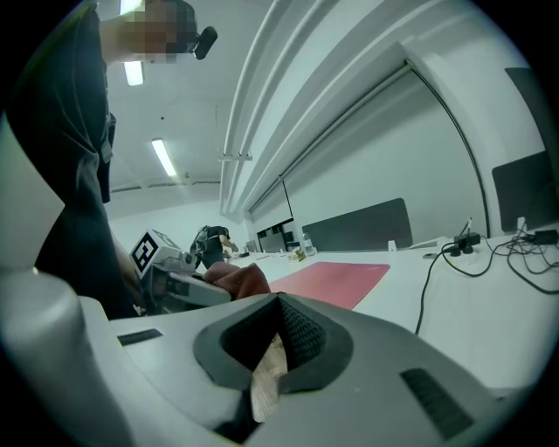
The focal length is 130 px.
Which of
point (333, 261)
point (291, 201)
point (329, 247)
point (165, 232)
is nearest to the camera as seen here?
point (333, 261)

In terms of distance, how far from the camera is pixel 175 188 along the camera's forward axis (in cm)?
360.4

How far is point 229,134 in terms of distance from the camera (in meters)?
1.11

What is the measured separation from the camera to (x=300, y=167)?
1453mm

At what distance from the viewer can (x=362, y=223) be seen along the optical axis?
68.0cm

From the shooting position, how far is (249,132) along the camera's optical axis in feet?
3.81

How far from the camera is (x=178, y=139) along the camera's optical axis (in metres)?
2.14

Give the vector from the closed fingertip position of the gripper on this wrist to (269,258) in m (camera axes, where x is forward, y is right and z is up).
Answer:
(1.306, -0.102, -0.310)

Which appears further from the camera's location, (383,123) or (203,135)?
(203,135)

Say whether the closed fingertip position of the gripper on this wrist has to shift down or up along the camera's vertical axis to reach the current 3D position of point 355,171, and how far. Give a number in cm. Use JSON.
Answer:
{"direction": "up", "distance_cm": 47.3}

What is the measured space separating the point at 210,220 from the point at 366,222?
401.7 cm

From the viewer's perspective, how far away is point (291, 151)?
131.7 centimetres

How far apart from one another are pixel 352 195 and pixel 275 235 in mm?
1001

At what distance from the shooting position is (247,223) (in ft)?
10.81

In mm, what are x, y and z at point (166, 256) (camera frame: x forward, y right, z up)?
(167, -177, -48)

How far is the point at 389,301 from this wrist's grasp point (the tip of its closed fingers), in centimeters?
34.3

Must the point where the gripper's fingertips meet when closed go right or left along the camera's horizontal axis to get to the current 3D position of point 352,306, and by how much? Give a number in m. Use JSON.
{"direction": "right", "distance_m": 0.197}

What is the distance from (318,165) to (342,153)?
0.30m

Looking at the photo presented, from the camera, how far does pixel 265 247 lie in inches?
80.08

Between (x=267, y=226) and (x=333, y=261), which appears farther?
(x=267, y=226)

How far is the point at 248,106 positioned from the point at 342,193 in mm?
1774

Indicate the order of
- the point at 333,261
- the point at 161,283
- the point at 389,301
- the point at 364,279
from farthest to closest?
the point at 333,261 > the point at 364,279 > the point at 389,301 > the point at 161,283

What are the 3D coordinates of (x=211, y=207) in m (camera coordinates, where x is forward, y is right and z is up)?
(3.848, -2.112, 0.571)

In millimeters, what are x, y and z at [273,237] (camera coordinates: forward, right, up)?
(1725, -74, -162)

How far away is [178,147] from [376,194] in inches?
147.57

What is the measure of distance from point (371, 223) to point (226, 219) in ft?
12.54

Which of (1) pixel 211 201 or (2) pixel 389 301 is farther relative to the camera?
(1) pixel 211 201
